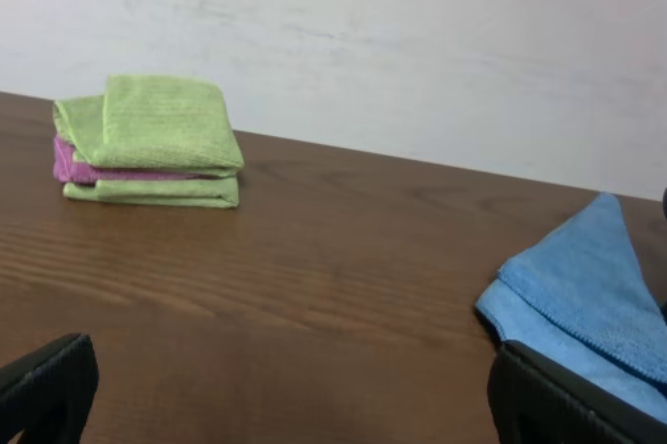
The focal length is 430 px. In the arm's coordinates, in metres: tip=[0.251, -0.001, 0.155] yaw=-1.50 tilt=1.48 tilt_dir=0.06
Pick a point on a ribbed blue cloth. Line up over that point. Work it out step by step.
Ribbed blue cloth: pixel (568, 303)
Going straight down, the gripper lands: below the image
Error right in the image ≈ 0.268 m
Error up in the image ≈ 0.210 m
Image right, in the arm's axes = (cos(yaw), sin(yaw)) = (cos(-1.50), sin(-1.50)) = (0.071, -0.997)
Image up, in the arm's axes = (-sin(yaw), cos(yaw)) = (0.997, 0.071)
Move = error right × image right + error up × image up = 0.268 × (0.071, -0.997) + 0.210 × (0.997, 0.071) = (0.228, -0.252) m
New position = tip + move = (0.251, -0.001) + (0.228, -0.252) = (0.479, -0.253) m
Distance to move = √(0.228² + (-0.252)²) = 0.340 m
Already lined up (within 0.02 m)? 0.340 ≥ 0.02, so no
